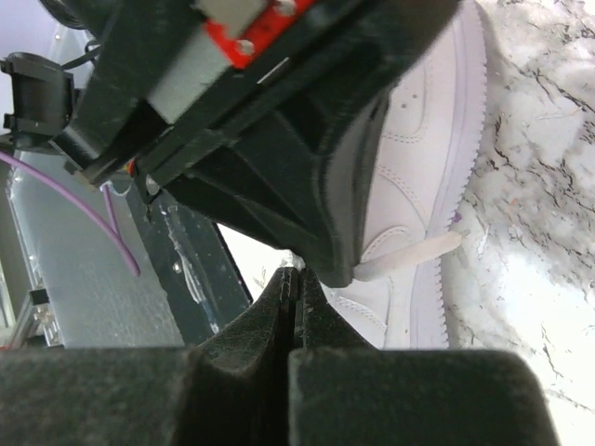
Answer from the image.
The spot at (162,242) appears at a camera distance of 463 mm.
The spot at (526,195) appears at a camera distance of 208 mm.
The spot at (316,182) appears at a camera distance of 98 mm.
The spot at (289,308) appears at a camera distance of 102 mm.
